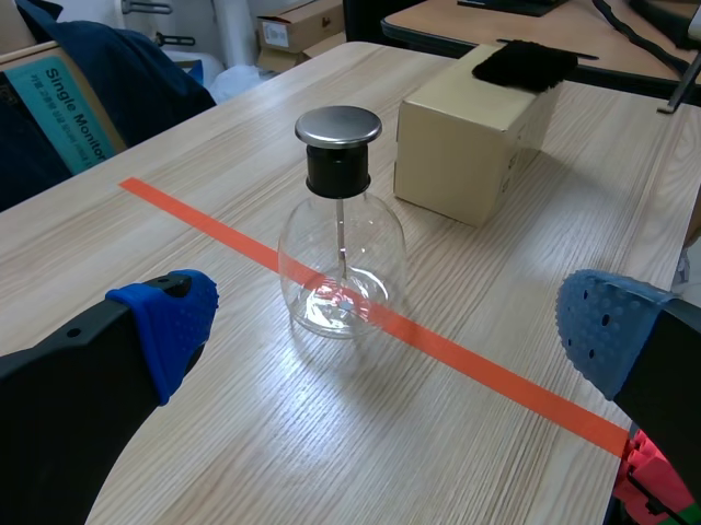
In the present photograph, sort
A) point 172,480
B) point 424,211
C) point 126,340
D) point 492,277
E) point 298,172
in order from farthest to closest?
1. point 298,172
2. point 424,211
3. point 492,277
4. point 172,480
5. point 126,340

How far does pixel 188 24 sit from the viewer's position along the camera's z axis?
2343 mm

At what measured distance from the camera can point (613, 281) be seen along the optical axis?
3.54 inches

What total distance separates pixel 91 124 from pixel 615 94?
70.8 centimetres

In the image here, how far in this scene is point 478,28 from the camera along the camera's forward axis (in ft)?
2.644

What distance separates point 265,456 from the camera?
26.6 cm

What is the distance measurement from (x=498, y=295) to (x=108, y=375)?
1.047 feet

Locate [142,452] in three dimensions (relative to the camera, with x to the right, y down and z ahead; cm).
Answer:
(-13.3, 11.4, 27.0)

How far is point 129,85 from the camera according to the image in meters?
0.555

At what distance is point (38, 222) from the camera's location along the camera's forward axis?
440mm

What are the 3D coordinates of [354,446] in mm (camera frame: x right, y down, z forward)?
(0, 110, 268)

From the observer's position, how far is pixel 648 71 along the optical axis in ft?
2.080

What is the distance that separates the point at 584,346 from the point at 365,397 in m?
0.210

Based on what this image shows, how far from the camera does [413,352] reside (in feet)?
1.034

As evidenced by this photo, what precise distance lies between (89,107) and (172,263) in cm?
30.7

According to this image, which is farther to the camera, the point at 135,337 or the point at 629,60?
the point at 629,60

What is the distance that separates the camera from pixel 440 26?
0.826 meters

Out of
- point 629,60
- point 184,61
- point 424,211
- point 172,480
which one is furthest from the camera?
point 184,61

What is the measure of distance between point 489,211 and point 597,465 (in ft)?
0.745

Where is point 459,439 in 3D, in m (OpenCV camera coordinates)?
(0.066, 0.105, 0.270)

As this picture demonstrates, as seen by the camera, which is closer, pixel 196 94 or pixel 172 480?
pixel 172 480

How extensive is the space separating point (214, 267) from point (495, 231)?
0.261 metres
